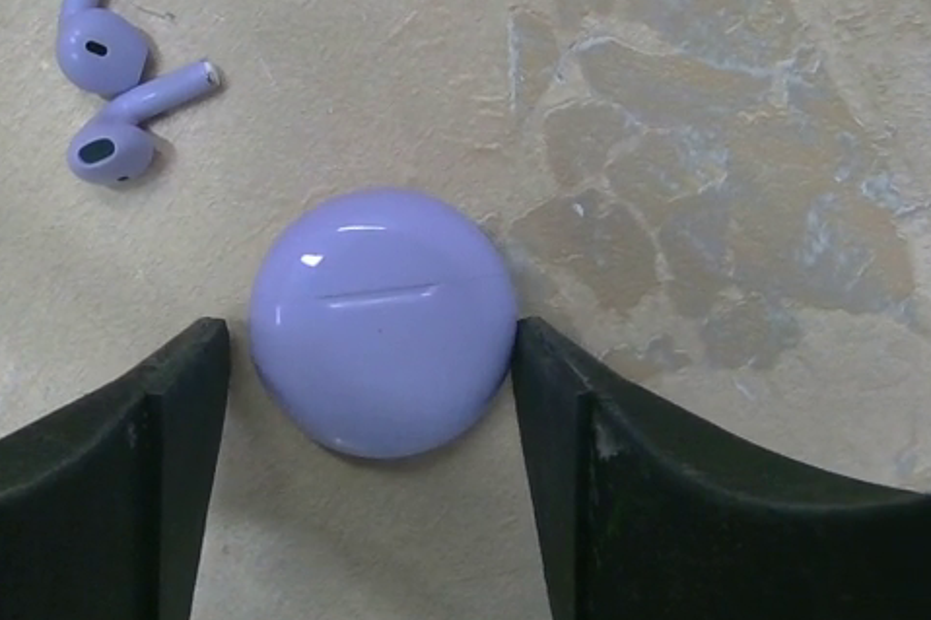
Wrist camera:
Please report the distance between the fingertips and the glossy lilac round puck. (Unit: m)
0.017
